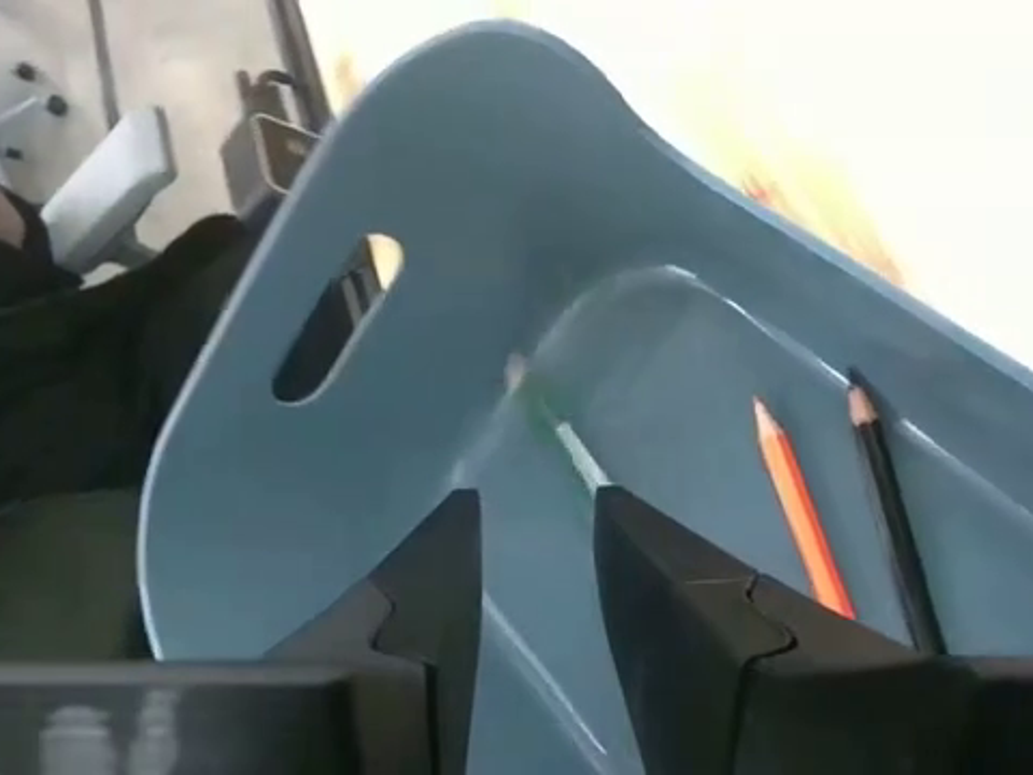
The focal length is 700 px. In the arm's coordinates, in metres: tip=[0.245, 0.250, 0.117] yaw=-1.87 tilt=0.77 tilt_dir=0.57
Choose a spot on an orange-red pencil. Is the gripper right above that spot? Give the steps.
Orange-red pencil: at (799, 524)
Spot straight below the gripper: (759, 486)
Gap right in the image ≈ 0.012 m
Gap up in the image ≈ -0.011 m
Image right, in the arm's axes = (cos(yaw), sin(yaw)) = (cos(-1.87), sin(-1.87)) = (-0.295, -0.956)
Image up, in the arm's axes = (-sin(yaw), cos(yaw)) = (0.956, -0.295)
Move = gap right × image right + gap up × image up = 0.012 × (-0.295, -0.956) + (-0.011) × (0.956, -0.295) = (-0.014, -0.008) m
New position = tip + move = (0.245, 0.250) + (-0.014, -0.008) = (0.231, 0.242) m
Distance to move = √((-0.014)² + (-0.008)²) = 0.016 m
Lined up (within 0.02 m)? 0.016 < 0.02, so yes
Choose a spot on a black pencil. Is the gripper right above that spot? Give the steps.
Black pencil: at (885, 513)
Spot straight below the gripper: (759, 486)
Gap right in the image ≈ 0.033 m
Gap up in the image ≈ -0.006 m
Image right, in the arm's axes = (cos(yaw), sin(yaw)) = (cos(-1.87), sin(-1.87)) = (-0.295, -0.956)
Image up, in the arm's axes = (-sin(yaw), cos(yaw)) = (0.956, -0.295)
Move = gap right × image right + gap up × image up = 0.033 × (-0.295, -0.956) + (-0.006) × (0.956, -0.295) = (-0.015, -0.030) m
New position = tip + move = (0.245, 0.250) + (-0.015, -0.030) = (0.230, 0.220) m
Distance to move = √((-0.015)² + (-0.030)²) = 0.034 m
Lined up (within 0.02 m)? 0.034 ≥ 0.02, so no
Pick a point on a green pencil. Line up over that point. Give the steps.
Green pencil: at (560, 440)
Spot straight below the gripper: (759, 486)
Gap right in the image ≈ -0.070 m
Gap up in the image ≈ 0.015 m
Image right, in the arm's axes = (cos(yaw), sin(yaw)) = (cos(-1.87), sin(-1.87)) = (-0.295, -0.956)
Image up, in the arm's axes = (-sin(yaw), cos(yaw)) = (0.956, -0.295)
Move = gap right × image right + gap up × image up = -0.070 × (-0.295, -0.956) + 0.015 × (0.956, -0.295) = (0.035, 0.062) m
New position = tip + move = (0.245, 0.250) + (0.035, 0.062) = (0.280, 0.312) m
Distance to move = √(0.035² + 0.062²) = 0.071 m
Lined up to begin with (within 0.02 m)? 0.071 ≥ 0.02, so no
